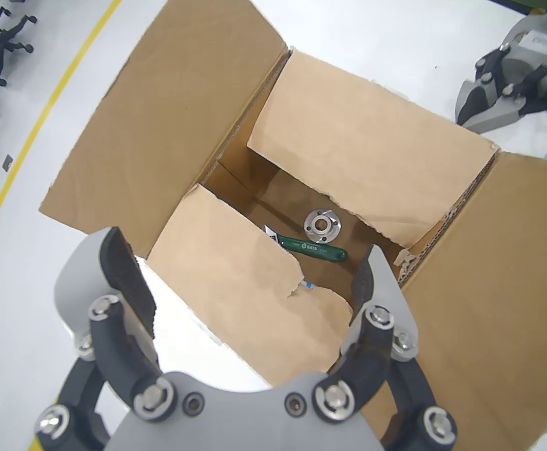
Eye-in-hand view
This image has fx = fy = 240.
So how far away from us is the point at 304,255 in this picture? Roughly 15.5in from the viewpoint.
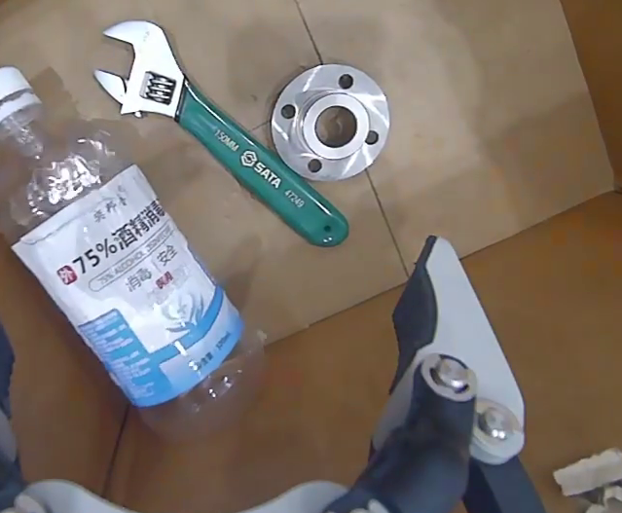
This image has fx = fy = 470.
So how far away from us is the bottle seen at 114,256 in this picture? Roughly 7.1in from the viewpoint.
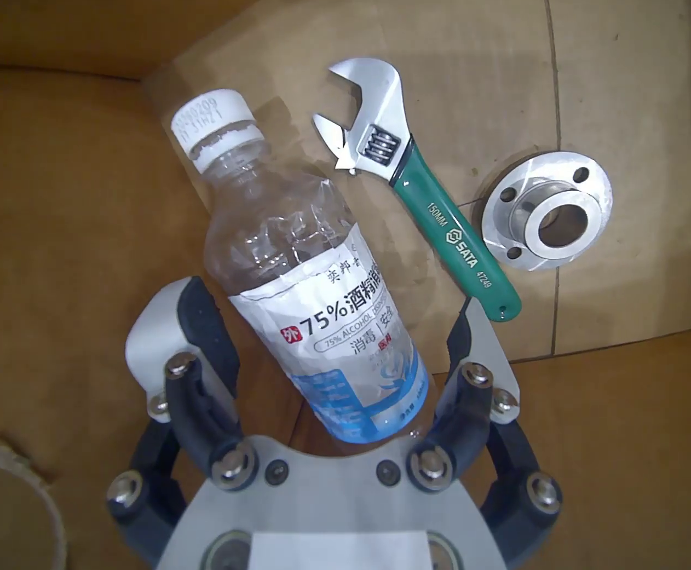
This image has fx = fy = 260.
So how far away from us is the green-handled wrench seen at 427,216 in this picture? Roughly 5.6in from the viewpoint.
